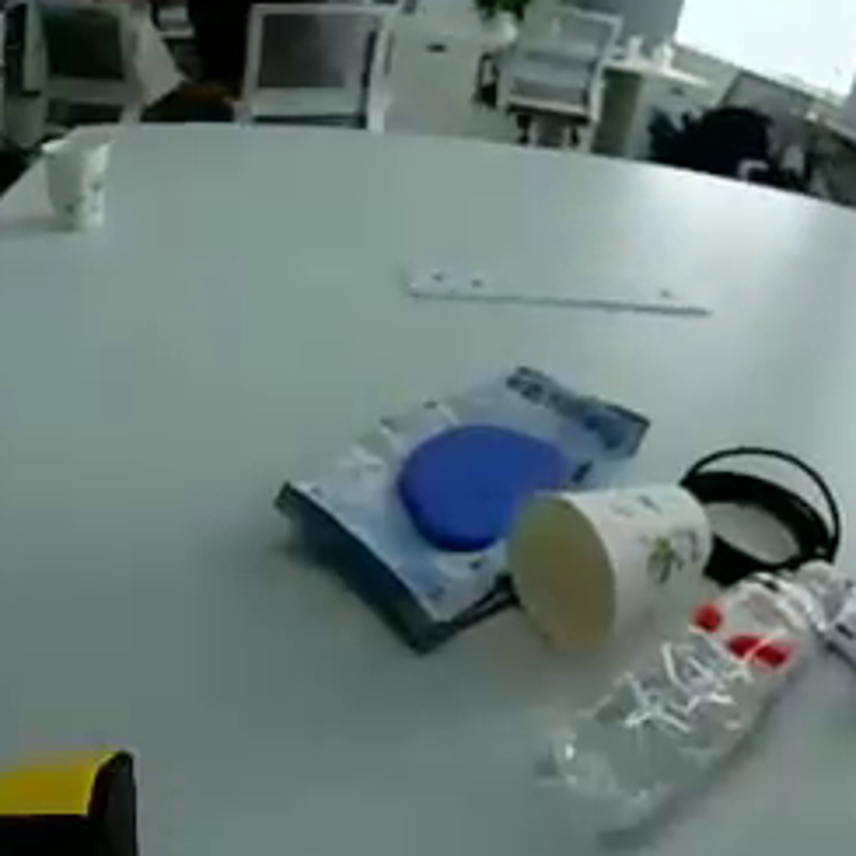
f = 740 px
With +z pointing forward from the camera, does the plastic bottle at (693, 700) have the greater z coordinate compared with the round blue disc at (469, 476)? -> no
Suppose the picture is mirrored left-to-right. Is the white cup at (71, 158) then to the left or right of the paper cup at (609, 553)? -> right
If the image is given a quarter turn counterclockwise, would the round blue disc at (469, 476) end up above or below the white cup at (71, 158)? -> above
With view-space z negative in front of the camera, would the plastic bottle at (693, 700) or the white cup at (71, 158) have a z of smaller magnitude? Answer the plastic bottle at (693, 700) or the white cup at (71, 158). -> the plastic bottle
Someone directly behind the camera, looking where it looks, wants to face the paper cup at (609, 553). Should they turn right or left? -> right
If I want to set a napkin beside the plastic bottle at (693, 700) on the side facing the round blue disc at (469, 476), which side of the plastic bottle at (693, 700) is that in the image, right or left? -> left
